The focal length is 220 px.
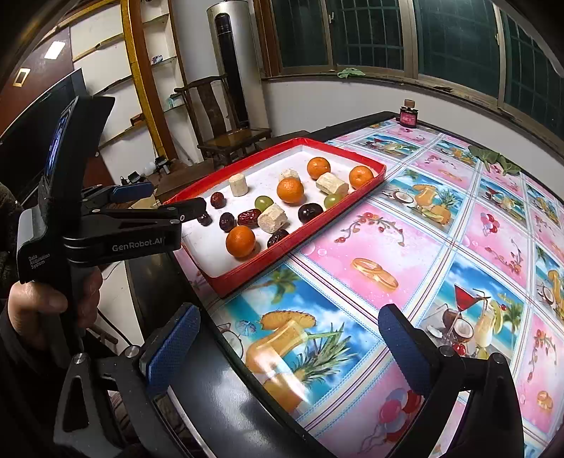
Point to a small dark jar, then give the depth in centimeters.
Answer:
(408, 114), 51.4 centimeters

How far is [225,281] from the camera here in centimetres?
18.7

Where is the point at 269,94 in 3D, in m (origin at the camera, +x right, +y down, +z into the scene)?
(-0.135, -1.339, 1.864)

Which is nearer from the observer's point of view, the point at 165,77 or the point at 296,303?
the point at 296,303

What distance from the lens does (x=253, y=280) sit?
0.21 m

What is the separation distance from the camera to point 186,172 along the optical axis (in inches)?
47.13

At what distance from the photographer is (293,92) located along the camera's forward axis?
1.66 m

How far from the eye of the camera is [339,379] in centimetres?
13.2

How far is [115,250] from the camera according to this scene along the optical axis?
10.3 cm

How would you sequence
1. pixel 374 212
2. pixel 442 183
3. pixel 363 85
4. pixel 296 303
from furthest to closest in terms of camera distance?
1. pixel 363 85
2. pixel 442 183
3. pixel 374 212
4. pixel 296 303

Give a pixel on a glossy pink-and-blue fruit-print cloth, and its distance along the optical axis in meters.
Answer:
(441, 247), 0.209 meters

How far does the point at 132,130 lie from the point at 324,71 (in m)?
1.69

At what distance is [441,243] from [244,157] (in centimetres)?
140.2

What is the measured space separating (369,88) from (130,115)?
190.5cm

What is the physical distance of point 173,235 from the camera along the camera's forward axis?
12.9 cm

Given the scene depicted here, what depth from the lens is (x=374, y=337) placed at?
0.15 meters

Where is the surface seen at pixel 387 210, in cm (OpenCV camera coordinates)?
(14.2, -2.7, 26.9)

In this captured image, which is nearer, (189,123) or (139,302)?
(139,302)

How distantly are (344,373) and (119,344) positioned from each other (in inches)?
55.33

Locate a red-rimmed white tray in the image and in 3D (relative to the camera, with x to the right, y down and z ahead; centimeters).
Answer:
(317, 225), at (3.9, -0.4, 23.8)
